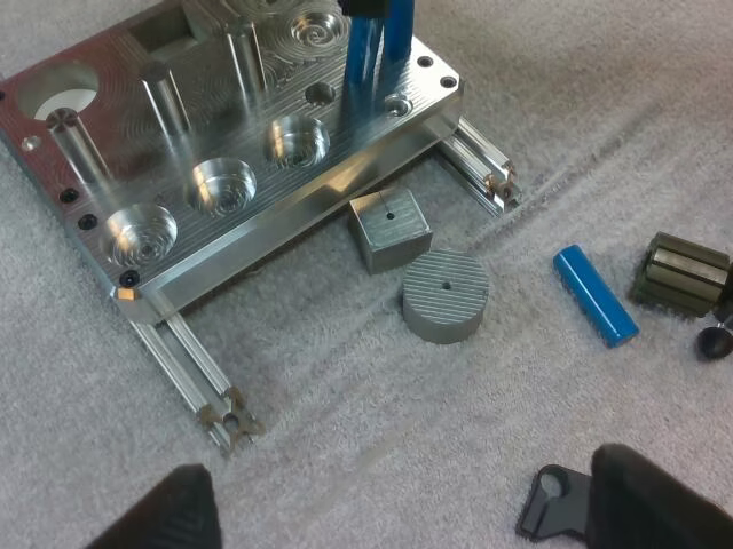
**Which is closer to the camera if you compare the spot at (575,121) and the grey square block at (391,229)?**
The grey square block at (391,229)

**Is distance camera to the metal fixture at (229,149) smaller than 8 inches?**
No

**Tell me how far it is between the grey square block at (391,229) and the round grey disc at (447,295). (Unit: inches) Roughly is fine.**
2 inches

**From the camera, how far is the round grey disc at (447,295), in inches? Roughly is fine.**
16 inches

**Is the spot at (297,523) less than 30 inches from the camera?**
Yes

